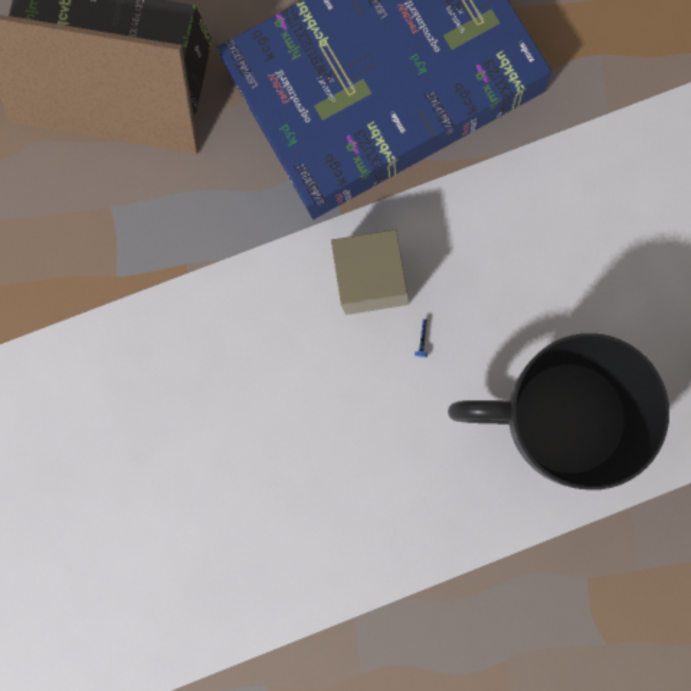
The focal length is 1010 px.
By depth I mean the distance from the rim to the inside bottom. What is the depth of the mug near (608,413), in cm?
7 centimeters
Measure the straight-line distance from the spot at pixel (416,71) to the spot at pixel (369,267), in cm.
11 centimeters
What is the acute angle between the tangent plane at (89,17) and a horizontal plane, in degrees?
0 degrees
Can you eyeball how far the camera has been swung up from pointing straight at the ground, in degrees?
8 degrees
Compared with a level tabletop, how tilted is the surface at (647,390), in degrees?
87 degrees
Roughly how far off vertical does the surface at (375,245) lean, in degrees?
90 degrees
